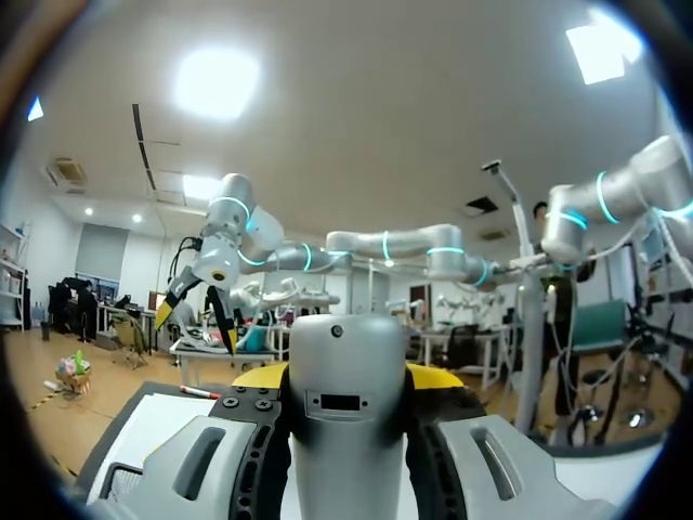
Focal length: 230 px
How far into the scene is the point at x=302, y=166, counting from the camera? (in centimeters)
242.5 centimeters
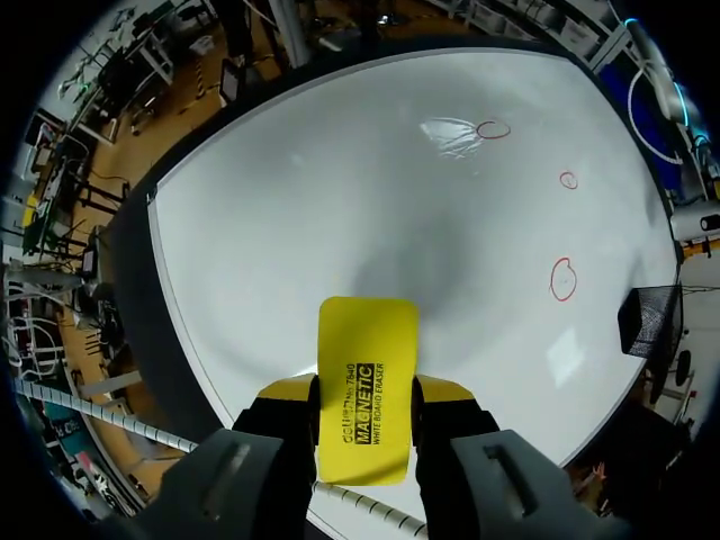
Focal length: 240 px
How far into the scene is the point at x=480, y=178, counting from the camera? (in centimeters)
18.4 centimeters
